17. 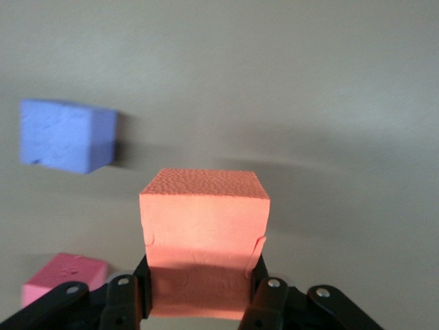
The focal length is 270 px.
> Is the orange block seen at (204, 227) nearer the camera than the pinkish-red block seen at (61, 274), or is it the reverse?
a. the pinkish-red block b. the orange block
b. the orange block
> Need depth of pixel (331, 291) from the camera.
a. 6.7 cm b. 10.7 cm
b. 10.7 cm
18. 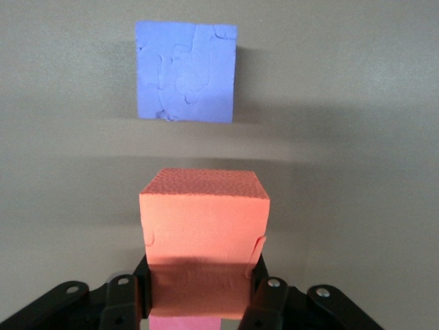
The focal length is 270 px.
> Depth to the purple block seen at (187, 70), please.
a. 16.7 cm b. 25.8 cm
a. 16.7 cm
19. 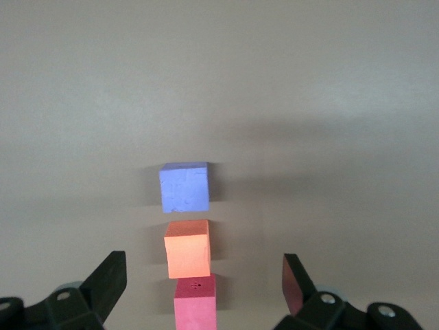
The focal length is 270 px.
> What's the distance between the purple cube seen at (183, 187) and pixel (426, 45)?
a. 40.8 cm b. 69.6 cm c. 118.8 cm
a. 40.8 cm
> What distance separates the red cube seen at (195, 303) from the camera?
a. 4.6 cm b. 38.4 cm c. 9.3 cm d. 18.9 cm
b. 38.4 cm
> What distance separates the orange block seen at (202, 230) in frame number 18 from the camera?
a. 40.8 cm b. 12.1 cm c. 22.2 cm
b. 12.1 cm
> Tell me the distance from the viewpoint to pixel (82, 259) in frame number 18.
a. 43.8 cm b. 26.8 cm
b. 26.8 cm
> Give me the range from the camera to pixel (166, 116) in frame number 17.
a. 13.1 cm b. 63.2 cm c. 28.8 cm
c. 28.8 cm
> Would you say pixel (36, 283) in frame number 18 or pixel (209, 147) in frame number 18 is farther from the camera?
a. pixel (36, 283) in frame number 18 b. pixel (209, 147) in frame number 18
a. pixel (36, 283) in frame number 18
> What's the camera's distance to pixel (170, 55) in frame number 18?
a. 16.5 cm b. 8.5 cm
a. 16.5 cm
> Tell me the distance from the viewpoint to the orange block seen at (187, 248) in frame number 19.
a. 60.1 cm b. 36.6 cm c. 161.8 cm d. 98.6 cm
b. 36.6 cm
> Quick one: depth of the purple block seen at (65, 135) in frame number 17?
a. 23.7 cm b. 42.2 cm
a. 23.7 cm
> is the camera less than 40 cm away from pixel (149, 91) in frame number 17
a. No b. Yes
b. Yes
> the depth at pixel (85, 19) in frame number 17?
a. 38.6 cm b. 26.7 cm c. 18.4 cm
b. 26.7 cm
